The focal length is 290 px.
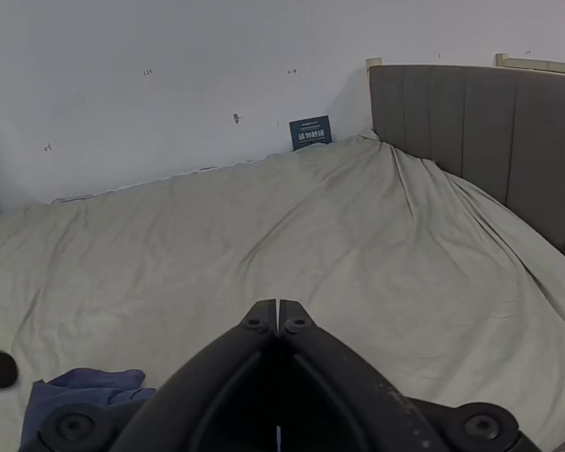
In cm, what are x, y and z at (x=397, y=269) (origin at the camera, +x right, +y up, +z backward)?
(19.4, -7.8, -47.9)

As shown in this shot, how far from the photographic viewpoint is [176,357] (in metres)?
0.403

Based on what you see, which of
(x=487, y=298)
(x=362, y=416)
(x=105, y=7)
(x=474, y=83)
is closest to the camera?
(x=362, y=416)

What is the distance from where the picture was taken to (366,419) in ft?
0.173

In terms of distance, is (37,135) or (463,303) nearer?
(463,303)

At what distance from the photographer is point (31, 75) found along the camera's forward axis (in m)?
0.933

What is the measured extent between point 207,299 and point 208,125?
2.909 ft

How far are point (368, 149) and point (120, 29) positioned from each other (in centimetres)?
113.4

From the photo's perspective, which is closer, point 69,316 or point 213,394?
point 213,394

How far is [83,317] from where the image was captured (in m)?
0.477

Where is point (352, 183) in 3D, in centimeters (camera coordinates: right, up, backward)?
(18.9, 11.2, -77.2)

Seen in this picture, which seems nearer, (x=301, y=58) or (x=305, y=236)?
(x=305, y=236)

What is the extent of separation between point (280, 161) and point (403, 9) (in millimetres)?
908

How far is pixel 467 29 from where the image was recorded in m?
1.051

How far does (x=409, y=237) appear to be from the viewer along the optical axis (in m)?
0.535

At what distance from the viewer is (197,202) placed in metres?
0.874

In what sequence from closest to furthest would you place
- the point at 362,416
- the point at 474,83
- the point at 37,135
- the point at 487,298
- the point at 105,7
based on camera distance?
the point at 362,416 → the point at 487,298 → the point at 474,83 → the point at 105,7 → the point at 37,135

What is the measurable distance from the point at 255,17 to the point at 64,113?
0.982 meters

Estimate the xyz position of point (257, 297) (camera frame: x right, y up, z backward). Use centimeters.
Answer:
(-4.2, -12.2, -49.1)

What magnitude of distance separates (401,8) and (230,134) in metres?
0.980

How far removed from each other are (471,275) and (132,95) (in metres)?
1.317

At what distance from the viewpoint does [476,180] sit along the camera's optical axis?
1.843 ft

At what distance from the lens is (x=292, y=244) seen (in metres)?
0.596
